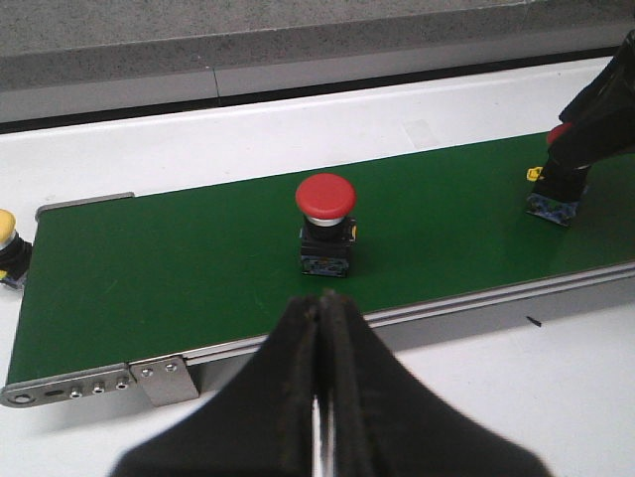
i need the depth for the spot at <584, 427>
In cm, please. 35.5 centimetres
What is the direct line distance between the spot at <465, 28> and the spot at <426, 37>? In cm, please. 4.7 centimetres
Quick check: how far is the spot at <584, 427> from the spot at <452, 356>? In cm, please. 10.1 centimetres
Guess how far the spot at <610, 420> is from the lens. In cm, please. 35.7 centimetres
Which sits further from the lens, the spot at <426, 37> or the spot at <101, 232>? the spot at <426, 37>
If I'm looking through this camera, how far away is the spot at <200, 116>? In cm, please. 58.4 centimetres
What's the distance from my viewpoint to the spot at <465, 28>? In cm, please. 57.2 centimetres
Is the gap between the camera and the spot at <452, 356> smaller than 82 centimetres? yes
